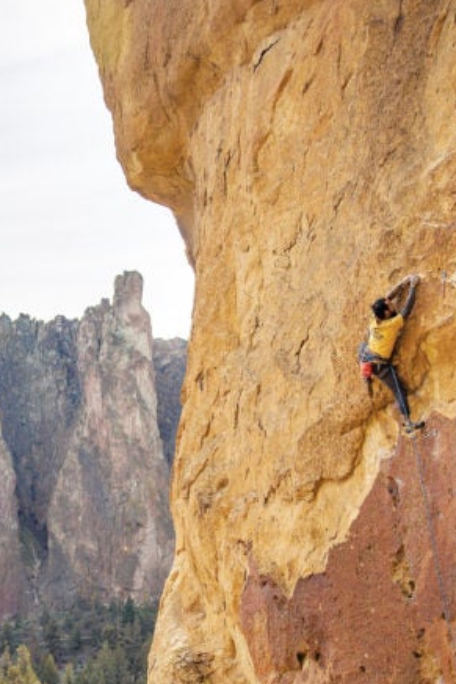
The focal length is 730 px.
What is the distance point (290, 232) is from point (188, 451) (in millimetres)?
2955

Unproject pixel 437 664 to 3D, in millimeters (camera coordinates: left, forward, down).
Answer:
(-1587, 5462, 2454)

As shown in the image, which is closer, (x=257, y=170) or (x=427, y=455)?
(x=427, y=455)

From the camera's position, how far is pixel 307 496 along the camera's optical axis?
6796mm

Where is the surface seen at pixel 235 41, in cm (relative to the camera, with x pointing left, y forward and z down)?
(-2, 912, -332)

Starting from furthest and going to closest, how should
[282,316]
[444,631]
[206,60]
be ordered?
1. [206,60]
2. [282,316]
3. [444,631]

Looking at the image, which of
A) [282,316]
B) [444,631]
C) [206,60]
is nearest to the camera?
[444,631]

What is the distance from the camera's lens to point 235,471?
797 centimetres

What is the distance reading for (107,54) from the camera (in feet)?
37.8

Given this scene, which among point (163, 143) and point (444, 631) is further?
point (163, 143)

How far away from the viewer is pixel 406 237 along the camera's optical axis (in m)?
6.41

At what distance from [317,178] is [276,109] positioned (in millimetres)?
1192

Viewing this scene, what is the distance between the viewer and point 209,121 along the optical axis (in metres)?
9.81

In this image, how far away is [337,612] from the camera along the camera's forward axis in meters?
6.12

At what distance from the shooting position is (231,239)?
9011 mm

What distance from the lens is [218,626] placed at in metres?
8.14

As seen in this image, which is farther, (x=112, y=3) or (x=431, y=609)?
(x=112, y=3)

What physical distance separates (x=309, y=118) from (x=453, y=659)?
17.0 ft

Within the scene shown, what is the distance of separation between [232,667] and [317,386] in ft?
11.0

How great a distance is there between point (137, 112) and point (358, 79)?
4307 mm

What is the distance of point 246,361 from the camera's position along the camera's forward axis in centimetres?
828

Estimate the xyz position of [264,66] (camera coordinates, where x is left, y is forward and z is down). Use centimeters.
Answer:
(-32, 865, -288)

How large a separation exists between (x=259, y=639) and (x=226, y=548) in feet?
3.86
